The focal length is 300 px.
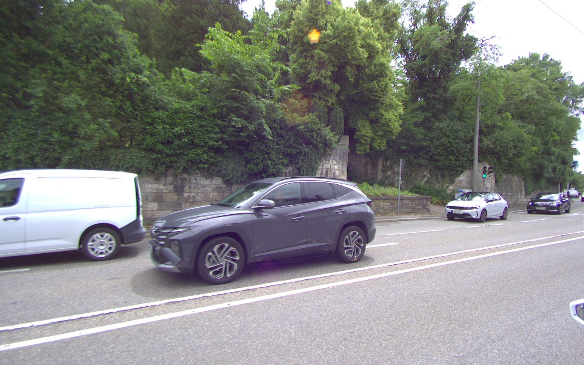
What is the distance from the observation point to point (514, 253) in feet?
23.1

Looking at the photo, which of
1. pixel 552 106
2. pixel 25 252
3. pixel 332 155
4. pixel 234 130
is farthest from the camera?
pixel 552 106

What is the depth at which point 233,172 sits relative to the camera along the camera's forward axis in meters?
11.9

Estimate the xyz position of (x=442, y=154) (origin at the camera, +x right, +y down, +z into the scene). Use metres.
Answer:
(11.68, -2.27, 23.66)

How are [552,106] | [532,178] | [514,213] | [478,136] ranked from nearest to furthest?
[514,213] < [478,136] < [552,106] < [532,178]

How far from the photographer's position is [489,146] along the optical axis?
23548 mm

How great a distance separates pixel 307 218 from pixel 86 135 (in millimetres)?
7626

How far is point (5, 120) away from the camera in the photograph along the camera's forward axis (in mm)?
8618

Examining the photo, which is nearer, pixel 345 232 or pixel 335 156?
pixel 345 232

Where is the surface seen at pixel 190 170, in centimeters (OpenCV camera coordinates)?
(-383, -50, 1101)

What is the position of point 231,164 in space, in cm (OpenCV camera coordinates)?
(-246, -78, 1179)

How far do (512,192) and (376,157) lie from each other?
13322 mm

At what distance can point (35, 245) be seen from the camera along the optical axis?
5.47m

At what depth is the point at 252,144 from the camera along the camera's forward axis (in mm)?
11703

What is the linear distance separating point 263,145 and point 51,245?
25.1 feet

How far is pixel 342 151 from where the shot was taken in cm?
1553

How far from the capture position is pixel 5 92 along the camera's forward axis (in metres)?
8.50

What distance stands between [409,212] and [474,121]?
11509mm

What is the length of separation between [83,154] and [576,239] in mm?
15376

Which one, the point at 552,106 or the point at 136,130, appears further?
the point at 552,106

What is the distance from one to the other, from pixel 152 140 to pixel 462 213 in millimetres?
14438

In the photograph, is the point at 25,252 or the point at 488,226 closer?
the point at 25,252

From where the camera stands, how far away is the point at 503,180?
26370 mm
